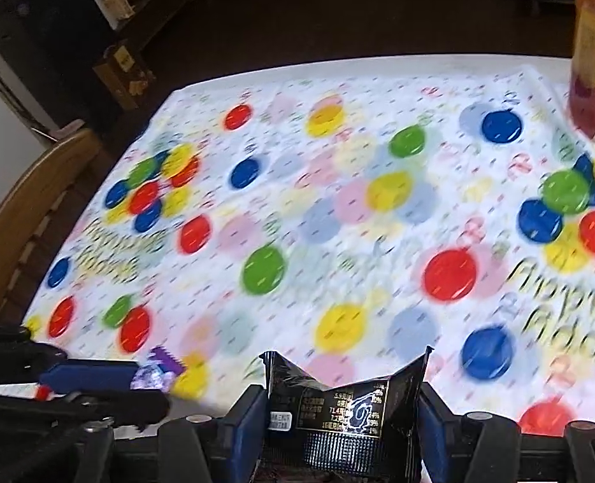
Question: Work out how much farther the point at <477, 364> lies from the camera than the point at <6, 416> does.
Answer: 16.3 centimeters

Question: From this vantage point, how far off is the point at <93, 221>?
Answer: 58.6 centimeters

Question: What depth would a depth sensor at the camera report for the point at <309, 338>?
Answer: 37.5 centimeters

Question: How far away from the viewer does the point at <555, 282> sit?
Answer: 32.4 centimeters

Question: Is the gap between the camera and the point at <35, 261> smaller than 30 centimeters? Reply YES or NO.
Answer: NO

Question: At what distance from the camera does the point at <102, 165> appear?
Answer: 79.8 centimeters

